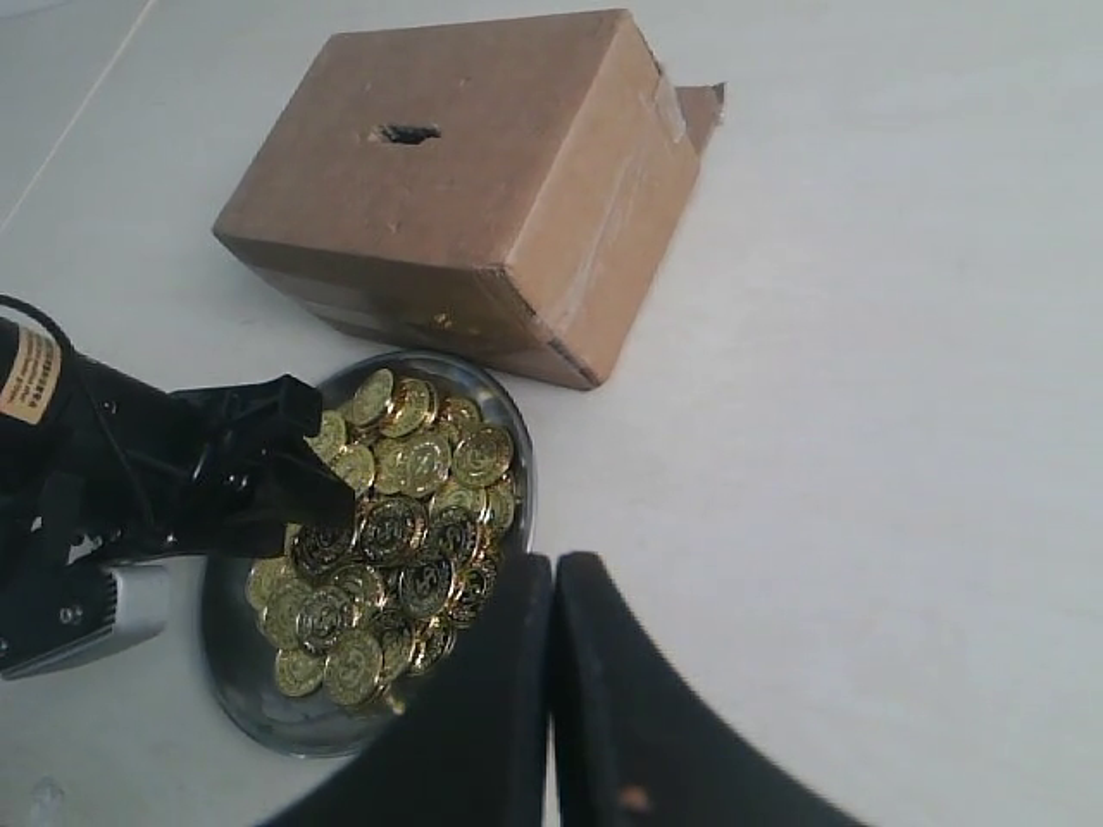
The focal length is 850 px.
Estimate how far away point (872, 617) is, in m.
0.310
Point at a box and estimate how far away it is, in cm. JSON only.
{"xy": [466, 188], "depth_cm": 35.8}
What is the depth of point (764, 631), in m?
0.325
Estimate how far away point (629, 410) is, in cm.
39.9
